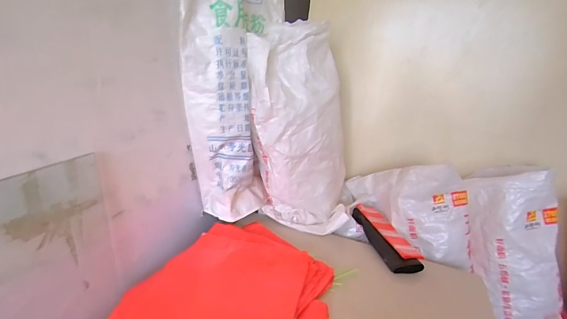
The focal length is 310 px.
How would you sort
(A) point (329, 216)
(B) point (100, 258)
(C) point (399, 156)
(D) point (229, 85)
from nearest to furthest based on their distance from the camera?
(B) point (100, 258) → (D) point (229, 85) → (A) point (329, 216) → (C) point (399, 156)

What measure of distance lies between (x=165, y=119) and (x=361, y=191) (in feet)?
2.561

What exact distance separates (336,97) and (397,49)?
310 millimetres

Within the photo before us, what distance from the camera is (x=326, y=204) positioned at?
111.5cm

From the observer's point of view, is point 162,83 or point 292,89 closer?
point 162,83

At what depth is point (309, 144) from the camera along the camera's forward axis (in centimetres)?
95.9

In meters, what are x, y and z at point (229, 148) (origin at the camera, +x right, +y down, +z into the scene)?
(-0.160, -0.033, 0.921)

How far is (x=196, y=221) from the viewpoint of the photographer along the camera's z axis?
972 mm

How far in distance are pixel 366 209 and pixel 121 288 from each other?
2.703ft

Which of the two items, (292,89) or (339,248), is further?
(339,248)

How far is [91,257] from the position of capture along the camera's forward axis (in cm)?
65.6

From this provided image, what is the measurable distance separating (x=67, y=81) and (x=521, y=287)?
4.346 ft

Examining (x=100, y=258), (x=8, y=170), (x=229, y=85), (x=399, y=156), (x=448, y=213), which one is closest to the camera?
(x=8, y=170)

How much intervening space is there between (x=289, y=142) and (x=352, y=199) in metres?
0.488

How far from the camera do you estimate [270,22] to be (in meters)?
1.046

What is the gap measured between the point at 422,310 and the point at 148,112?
90.8 centimetres

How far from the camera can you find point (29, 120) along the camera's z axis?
519mm

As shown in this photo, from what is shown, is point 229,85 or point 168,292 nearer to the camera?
point 168,292

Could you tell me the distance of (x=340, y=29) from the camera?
1.147 metres

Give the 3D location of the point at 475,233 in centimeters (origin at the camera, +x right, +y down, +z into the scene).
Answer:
(64.5, 24.8, 103.6)

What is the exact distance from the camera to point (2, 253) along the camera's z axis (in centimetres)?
50.6

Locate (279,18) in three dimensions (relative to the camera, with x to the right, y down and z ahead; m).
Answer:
(-0.013, -0.483, 1.056)

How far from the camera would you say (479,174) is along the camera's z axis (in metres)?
1.116
